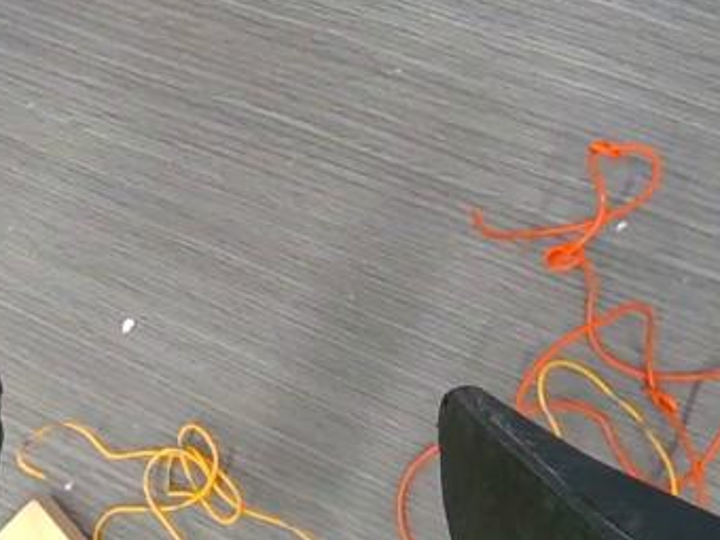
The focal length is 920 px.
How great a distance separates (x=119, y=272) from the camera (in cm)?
33.1

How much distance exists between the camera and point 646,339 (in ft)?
0.99

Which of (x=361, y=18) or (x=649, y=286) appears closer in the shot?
(x=649, y=286)

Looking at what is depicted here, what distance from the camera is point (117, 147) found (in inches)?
13.33

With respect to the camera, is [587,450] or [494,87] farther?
[494,87]

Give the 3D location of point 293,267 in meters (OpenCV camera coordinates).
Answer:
(-0.025, -0.001, 0.325)

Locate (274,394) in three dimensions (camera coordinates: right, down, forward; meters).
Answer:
(-0.031, 0.044, 0.319)

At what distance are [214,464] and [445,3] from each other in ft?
0.59

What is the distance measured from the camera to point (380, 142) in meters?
0.33

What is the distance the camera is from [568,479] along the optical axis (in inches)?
4.08

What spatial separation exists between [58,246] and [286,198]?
89mm

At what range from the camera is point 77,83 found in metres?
0.34

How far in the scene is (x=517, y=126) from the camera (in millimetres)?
325

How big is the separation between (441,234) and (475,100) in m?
0.05

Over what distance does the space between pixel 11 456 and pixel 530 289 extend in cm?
19.5

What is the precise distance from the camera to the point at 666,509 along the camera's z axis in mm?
97

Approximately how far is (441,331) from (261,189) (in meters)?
0.08

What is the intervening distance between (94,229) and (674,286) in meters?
0.20

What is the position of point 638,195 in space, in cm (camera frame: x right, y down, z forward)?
(9.0, -2.4, 31.7)

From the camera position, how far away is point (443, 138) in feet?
1.07
